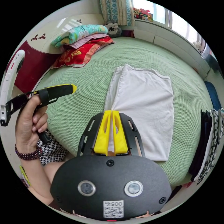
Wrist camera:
From where the picture was taken, the white t-shirt at [144, 100] is about 22.3 cm away.
Measured from the camera, the green bedspread at [81, 102] is 25.3 cm away.
In this photo, of pixel [134, 93] and pixel [127, 56], the more distant one is pixel [127, 56].
The depth of pixel [122, 88] is 24.0 cm.
